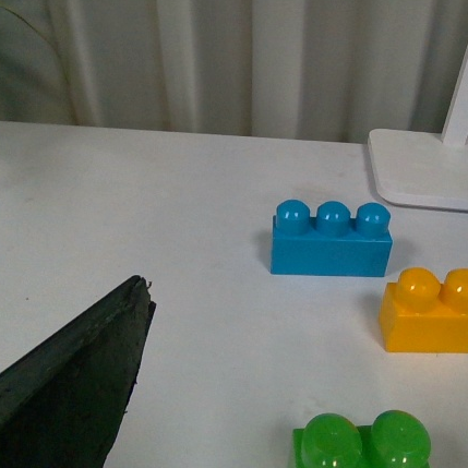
1. Which way is the yellow block at x=429, y=315 from the gripper, left or right?
right
2. sideways and vertical correction to aim the gripper at the green block at x=397, y=440? [centimetres]
4.1 cm to the right and 12.0 cm down, roughly.
3. Would the hand remain short of the yellow block at x=429, y=315 following a 6 cm forward move along its axis?
Yes
